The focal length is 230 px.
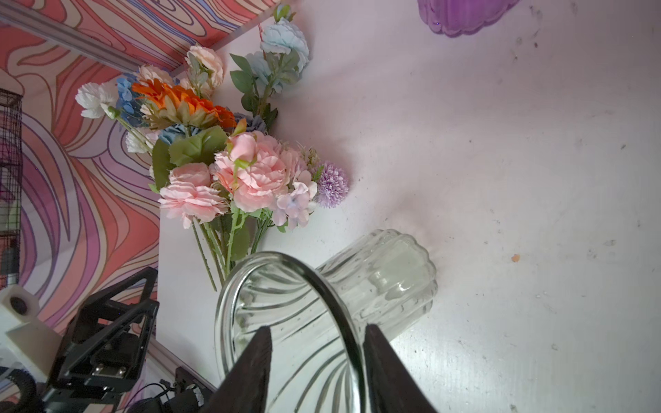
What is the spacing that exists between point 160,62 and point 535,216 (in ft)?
2.88

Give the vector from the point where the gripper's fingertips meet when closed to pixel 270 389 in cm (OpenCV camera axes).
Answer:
(-2.7, 5.3, 4.5)

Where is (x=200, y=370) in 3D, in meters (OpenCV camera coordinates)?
(-0.265, 0.351, 0.527)

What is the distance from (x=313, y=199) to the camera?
12.20 inches

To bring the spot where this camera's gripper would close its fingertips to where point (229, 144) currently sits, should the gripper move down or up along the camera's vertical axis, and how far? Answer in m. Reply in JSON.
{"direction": "up", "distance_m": 0.101}

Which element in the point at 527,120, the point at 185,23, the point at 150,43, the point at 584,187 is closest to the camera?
the point at 584,187

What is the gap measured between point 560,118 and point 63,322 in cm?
97.7

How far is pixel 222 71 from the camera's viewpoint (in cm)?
52.1

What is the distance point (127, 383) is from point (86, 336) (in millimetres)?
69

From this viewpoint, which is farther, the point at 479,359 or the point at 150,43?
the point at 150,43

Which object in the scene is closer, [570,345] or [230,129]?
[570,345]

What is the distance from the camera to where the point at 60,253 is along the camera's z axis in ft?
1.83

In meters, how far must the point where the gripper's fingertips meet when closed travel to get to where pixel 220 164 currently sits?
0.20

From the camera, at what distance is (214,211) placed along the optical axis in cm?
27.7

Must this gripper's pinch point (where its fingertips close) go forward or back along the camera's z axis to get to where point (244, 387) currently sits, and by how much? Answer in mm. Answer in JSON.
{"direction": "back", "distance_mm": 32}

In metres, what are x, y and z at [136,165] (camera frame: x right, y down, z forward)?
(-0.530, -0.111, 0.680)

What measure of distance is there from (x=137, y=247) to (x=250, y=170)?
0.67m

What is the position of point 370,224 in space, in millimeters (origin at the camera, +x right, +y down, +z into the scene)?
(72, 24, 313)

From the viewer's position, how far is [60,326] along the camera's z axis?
1.838 ft

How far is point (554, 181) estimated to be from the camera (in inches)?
8.40

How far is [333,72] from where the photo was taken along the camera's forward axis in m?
0.35

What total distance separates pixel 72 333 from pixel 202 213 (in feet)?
0.58

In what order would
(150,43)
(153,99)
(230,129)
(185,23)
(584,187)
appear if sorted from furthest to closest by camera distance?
(150,43)
(185,23)
(230,129)
(153,99)
(584,187)

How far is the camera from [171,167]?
29.6 cm

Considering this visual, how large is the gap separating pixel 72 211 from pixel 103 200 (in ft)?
0.21

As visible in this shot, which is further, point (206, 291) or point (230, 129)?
point (206, 291)

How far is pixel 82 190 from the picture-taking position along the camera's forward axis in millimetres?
588
